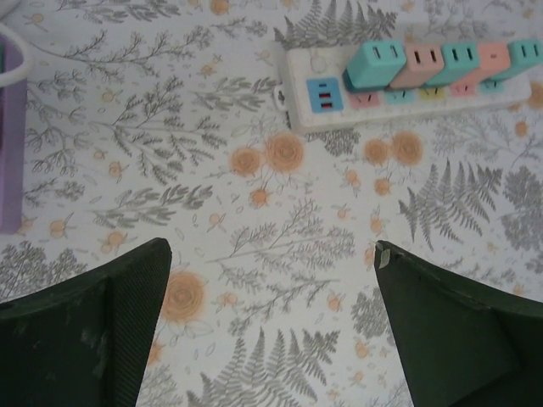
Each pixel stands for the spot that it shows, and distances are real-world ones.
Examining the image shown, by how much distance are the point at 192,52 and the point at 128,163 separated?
12.7 centimetres

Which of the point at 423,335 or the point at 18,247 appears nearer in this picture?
the point at 423,335

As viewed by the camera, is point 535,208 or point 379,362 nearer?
point 379,362

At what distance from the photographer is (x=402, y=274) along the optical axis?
0.378 ft

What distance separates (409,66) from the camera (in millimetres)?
299

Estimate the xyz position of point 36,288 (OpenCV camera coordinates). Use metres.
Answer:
(-0.196, 0.071, 0.278)

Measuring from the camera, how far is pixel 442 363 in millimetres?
89

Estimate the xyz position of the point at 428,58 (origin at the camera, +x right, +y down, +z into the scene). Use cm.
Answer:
(14.8, -13.5, 30.4)

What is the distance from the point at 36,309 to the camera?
71mm

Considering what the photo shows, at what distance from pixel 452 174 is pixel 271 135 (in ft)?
0.738

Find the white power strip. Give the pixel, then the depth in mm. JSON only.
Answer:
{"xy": [295, 86], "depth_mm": 318}

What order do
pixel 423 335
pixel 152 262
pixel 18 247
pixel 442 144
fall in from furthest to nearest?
pixel 442 144, pixel 18 247, pixel 152 262, pixel 423 335

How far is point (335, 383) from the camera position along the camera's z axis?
33.6cm

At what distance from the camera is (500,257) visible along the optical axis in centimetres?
39.9

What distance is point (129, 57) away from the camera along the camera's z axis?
12.25 inches

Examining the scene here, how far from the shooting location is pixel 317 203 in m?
0.346

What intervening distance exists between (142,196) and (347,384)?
0.911ft

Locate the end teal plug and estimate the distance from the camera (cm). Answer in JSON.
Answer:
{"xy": [377, 65], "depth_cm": 28.8}

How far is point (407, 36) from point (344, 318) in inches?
13.14
